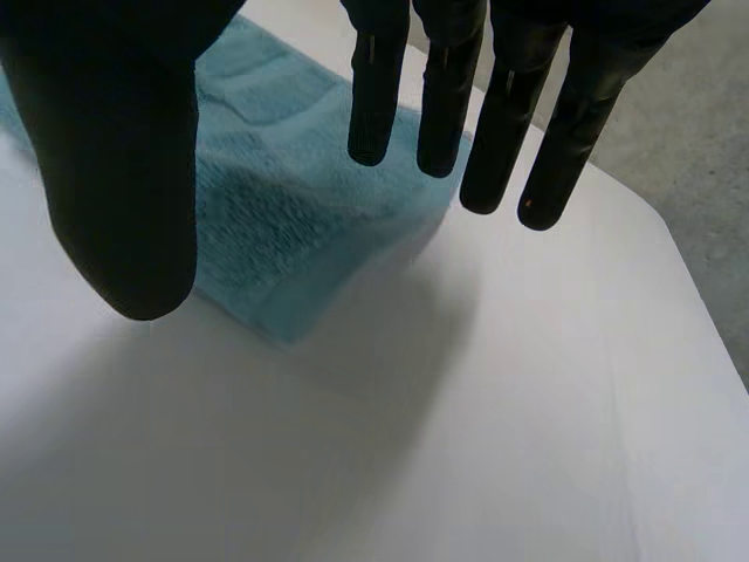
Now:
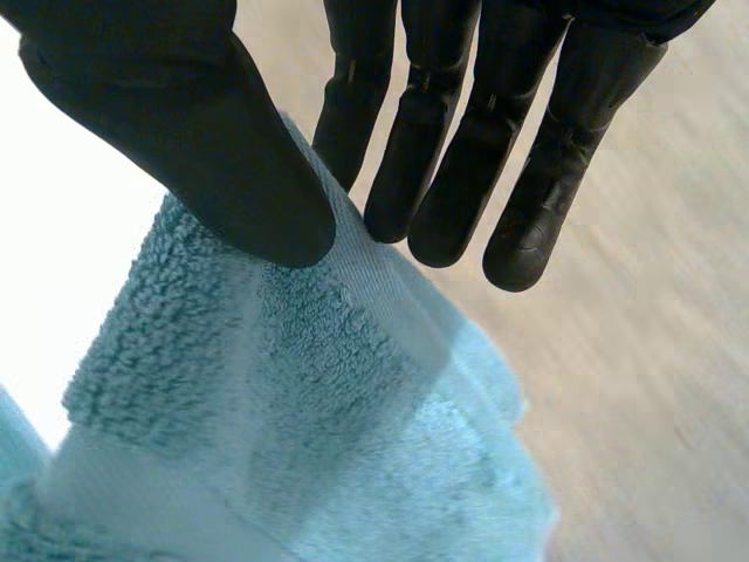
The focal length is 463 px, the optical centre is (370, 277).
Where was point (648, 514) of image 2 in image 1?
out of view
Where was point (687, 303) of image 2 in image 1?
out of view
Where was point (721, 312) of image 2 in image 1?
out of view
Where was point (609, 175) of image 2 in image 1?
out of view
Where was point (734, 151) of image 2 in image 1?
out of view
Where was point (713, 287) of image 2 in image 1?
out of view
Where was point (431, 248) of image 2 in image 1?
moved
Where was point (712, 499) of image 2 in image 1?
out of view
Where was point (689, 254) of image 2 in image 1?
out of view
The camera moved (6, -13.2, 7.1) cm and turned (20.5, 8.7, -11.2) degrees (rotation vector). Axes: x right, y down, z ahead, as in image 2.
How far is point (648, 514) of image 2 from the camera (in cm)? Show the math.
In image 1: out of view, so can't triangulate
Estimated depth ≈ 52.1 cm
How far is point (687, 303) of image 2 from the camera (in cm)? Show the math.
In image 1: out of view, so can't triangulate
Estimated depth ≈ 48.7 cm
